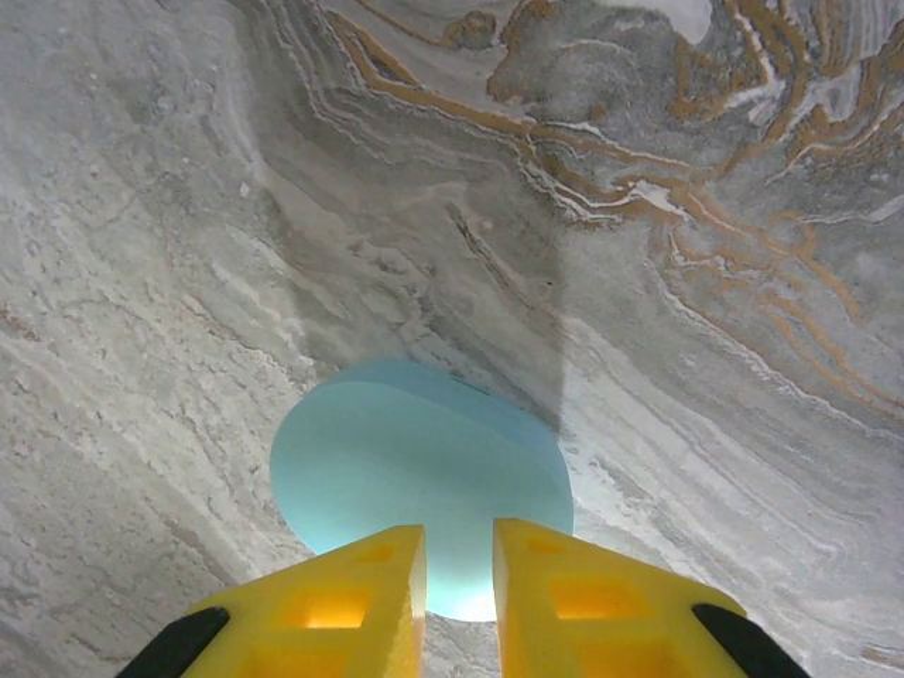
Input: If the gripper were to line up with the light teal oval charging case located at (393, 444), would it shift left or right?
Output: Left.
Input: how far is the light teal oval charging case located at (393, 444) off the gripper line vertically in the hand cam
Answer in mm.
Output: 13 mm up.
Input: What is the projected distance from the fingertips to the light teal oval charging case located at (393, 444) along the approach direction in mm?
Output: Approximately 12 mm.
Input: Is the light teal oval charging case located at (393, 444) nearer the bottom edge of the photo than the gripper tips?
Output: No.
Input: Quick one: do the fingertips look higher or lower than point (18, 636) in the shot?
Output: Higher.
